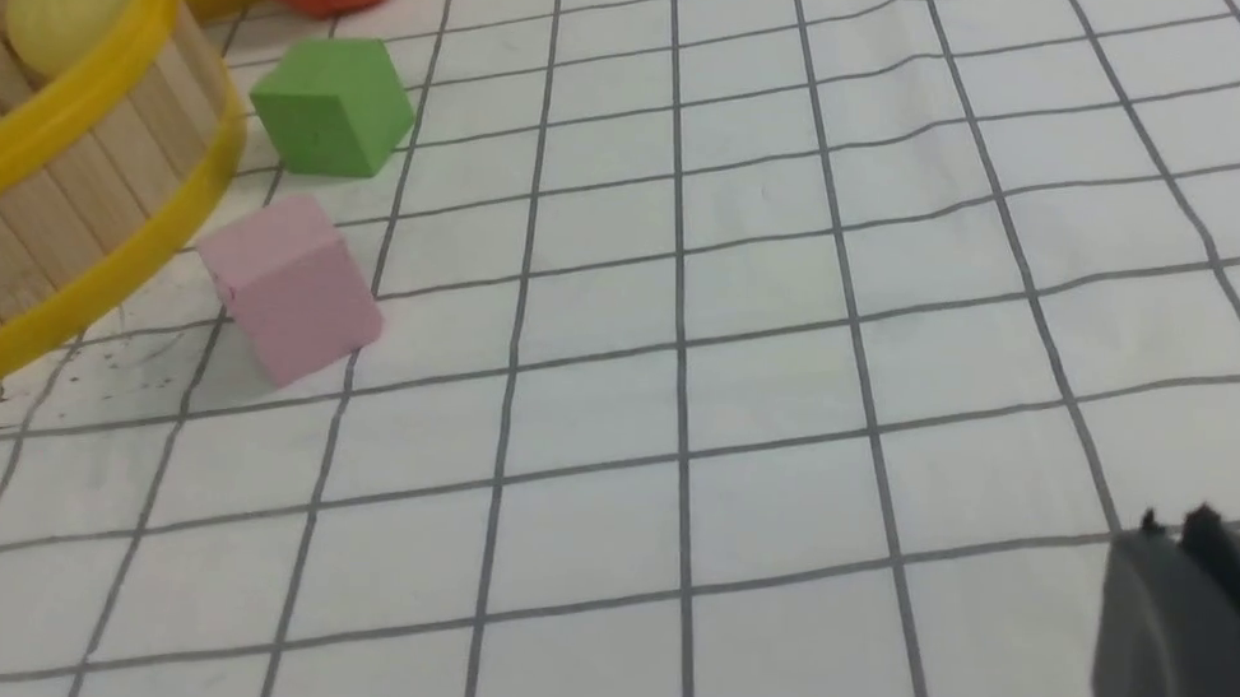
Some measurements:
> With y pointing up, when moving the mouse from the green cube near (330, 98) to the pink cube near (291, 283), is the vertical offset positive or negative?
negative
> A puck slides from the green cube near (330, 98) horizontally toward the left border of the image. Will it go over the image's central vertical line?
no
